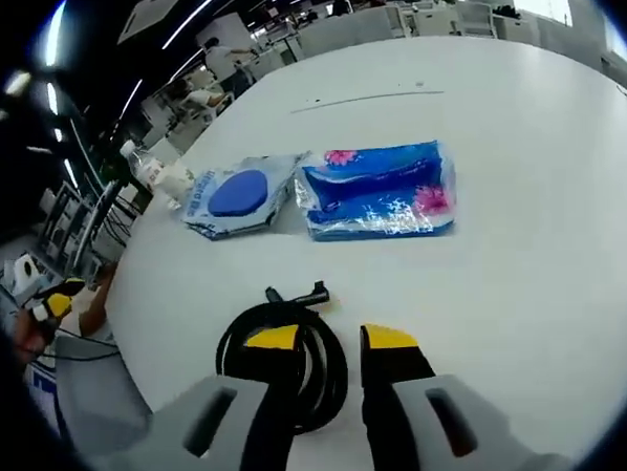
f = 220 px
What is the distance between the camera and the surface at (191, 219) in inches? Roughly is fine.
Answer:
12 inches
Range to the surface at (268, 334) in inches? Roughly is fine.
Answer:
4 inches
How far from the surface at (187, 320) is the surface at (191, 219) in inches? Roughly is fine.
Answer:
6 inches
